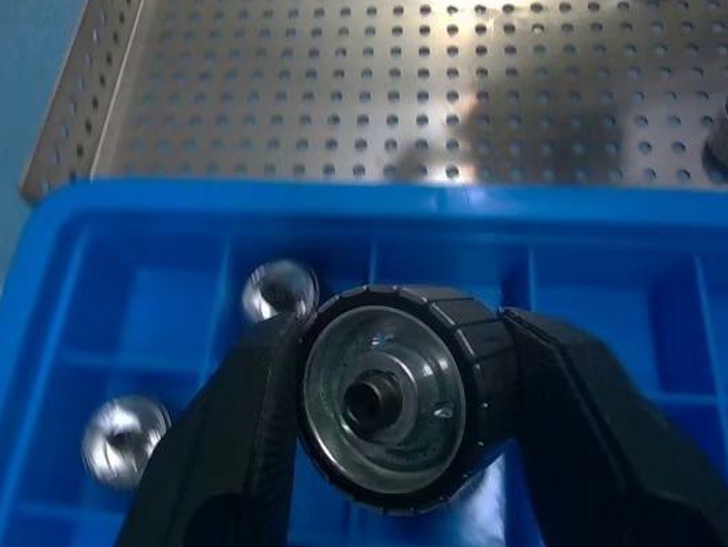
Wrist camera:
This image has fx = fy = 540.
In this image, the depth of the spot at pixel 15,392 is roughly 6.6 inches.
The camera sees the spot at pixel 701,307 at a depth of 7.0 inches.
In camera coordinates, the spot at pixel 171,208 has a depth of 7.6 inches.
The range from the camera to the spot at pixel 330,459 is 3.6 inches.
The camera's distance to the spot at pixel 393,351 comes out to 3.5 inches.
